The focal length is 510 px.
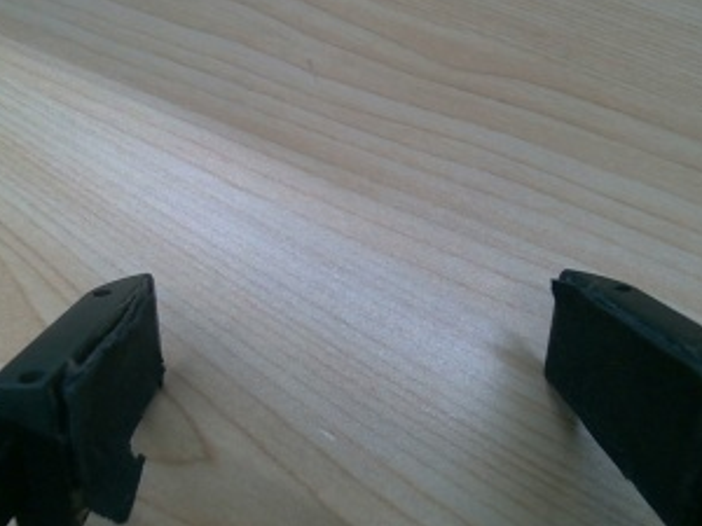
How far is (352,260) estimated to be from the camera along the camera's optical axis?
0.119 m

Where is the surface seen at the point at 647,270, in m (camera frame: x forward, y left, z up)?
(0.124, -0.069, -0.002)

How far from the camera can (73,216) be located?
0.390 ft

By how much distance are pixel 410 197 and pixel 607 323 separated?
6.1 centimetres

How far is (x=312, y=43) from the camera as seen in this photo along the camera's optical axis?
6.01 inches

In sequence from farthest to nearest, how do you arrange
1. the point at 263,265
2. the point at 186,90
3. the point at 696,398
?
the point at 186,90, the point at 263,265, the point at 696,398

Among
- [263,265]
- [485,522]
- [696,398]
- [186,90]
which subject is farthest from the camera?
[186,90]

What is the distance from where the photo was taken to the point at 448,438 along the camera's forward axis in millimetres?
103

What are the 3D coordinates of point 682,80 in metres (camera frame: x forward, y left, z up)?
(0.153, -0.095, 0.053)

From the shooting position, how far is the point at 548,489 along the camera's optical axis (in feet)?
0.330

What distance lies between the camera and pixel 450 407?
0.106 meters

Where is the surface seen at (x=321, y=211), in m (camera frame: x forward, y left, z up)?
(0.125, 0.007, 0.013)

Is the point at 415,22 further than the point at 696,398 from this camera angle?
Yes

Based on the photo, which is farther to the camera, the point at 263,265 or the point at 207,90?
the point at 207,90

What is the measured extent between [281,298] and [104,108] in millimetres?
76

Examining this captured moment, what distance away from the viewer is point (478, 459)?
4.01 inches

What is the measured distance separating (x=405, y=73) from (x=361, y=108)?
19 mm

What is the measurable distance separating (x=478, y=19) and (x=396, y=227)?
82 millimetres

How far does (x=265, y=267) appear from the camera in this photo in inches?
4.60

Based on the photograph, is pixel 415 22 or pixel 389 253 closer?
pixel 389 253

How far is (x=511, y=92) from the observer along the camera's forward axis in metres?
0.147

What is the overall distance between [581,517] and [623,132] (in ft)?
0.327
